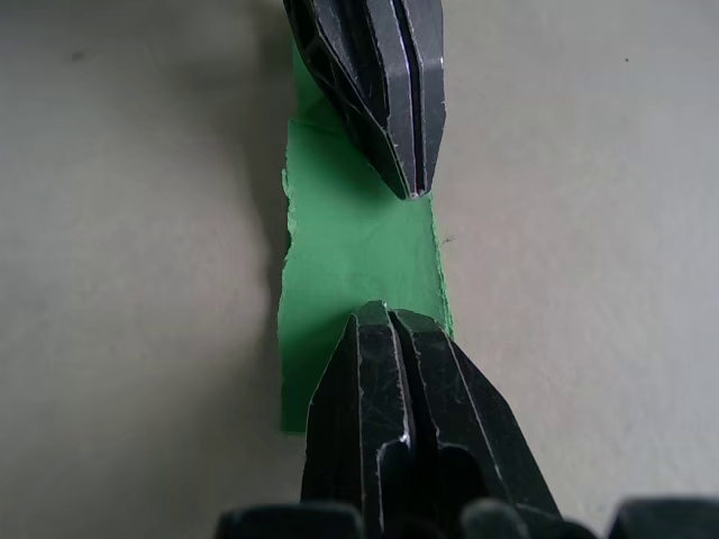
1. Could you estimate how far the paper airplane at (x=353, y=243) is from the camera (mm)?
115 mm
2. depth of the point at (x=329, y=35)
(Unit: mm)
98 mm
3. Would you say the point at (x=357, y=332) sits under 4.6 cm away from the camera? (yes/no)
no
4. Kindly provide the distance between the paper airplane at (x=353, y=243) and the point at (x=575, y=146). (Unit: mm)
77 mm
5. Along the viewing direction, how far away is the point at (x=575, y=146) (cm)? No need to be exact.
13 cm
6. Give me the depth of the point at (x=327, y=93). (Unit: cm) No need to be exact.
11 cm
